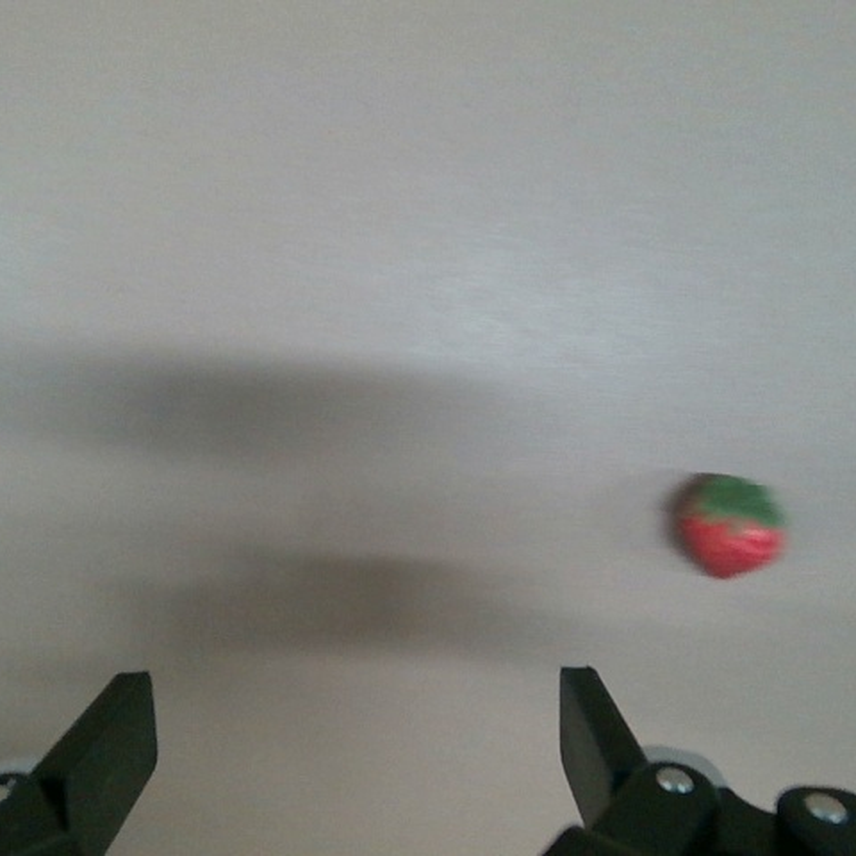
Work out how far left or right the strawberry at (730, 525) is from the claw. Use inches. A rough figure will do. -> right by 5
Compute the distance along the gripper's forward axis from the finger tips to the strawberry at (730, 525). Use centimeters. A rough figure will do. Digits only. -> 6
